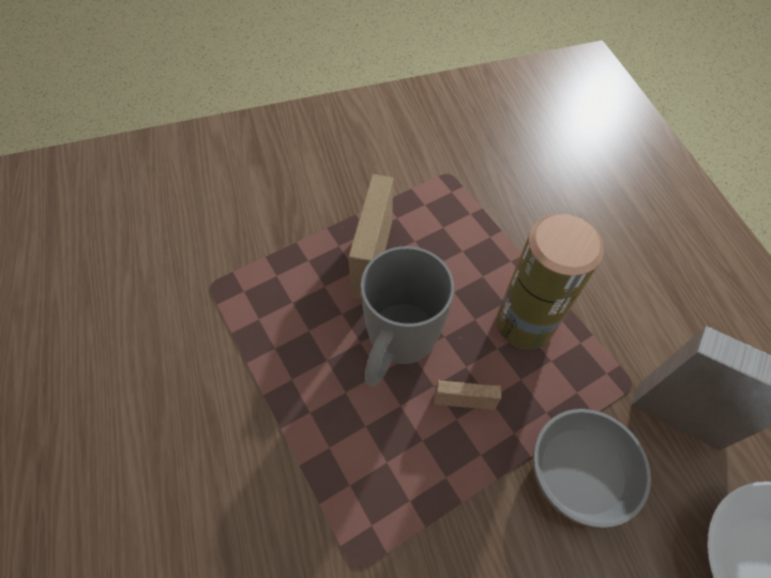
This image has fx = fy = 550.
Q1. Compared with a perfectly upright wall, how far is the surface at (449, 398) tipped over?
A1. 1°

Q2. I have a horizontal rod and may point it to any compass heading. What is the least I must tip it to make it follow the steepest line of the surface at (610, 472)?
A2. 0°

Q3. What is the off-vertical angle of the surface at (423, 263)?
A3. 1°

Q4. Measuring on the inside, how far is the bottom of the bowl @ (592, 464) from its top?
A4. 20 millimetres

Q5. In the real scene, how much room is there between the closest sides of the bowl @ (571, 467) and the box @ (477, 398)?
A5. 38 millimetres

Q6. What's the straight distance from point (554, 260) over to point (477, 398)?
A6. 132 millimetres

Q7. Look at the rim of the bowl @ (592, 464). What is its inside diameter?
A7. 81 millimetres

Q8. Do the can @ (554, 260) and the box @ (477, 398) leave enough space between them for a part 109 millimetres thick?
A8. No

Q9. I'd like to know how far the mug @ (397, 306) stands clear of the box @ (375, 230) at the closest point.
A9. 7 millimetres

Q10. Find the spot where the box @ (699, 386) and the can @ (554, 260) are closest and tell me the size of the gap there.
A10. 82 millimetres

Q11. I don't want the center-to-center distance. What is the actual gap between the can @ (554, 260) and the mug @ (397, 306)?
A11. 49 millimetres

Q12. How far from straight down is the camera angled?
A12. 30°

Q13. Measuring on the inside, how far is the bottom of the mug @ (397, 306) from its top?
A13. 83 millimetres

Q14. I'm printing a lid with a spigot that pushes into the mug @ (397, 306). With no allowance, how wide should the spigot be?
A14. 68 millimetres

